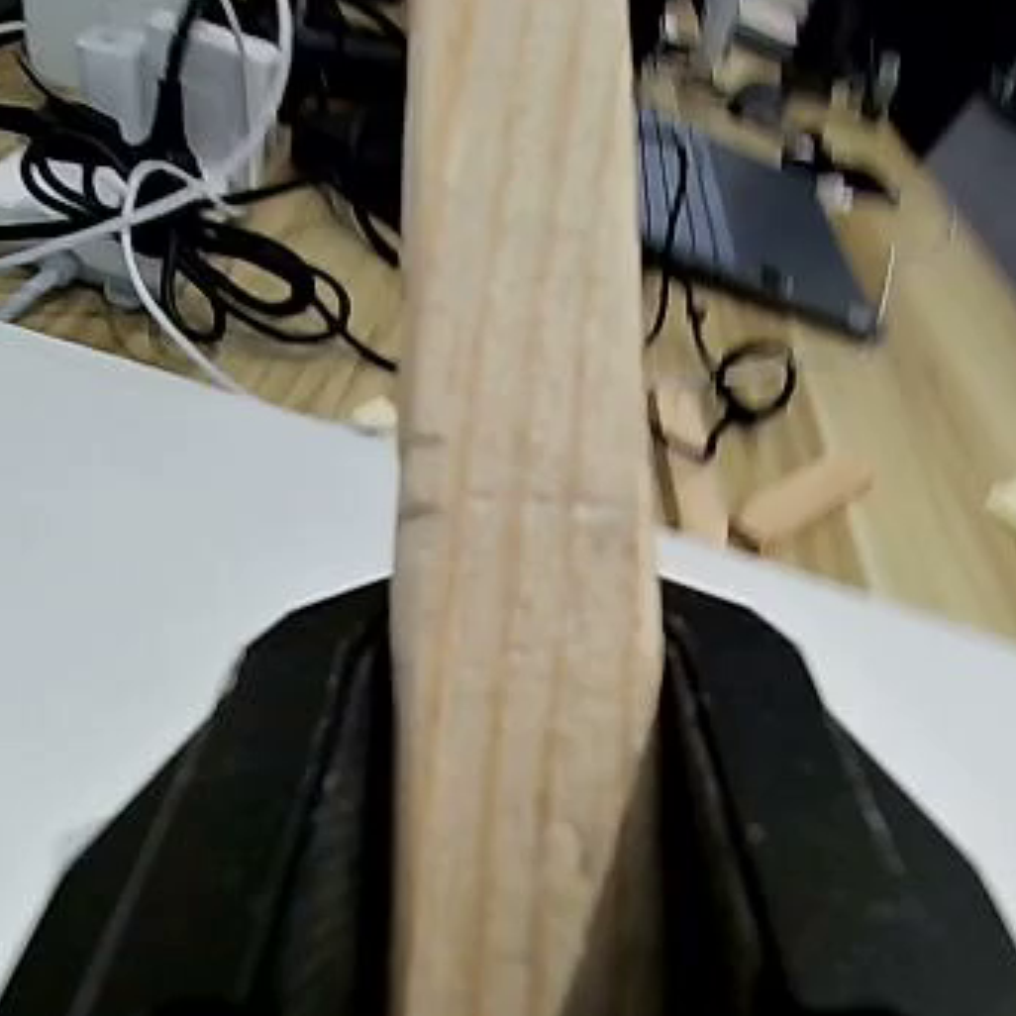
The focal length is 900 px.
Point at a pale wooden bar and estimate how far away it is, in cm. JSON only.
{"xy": [515, 224], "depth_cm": 8.9}
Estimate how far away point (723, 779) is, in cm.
6.3
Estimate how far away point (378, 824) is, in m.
0.071
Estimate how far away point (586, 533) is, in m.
0.077
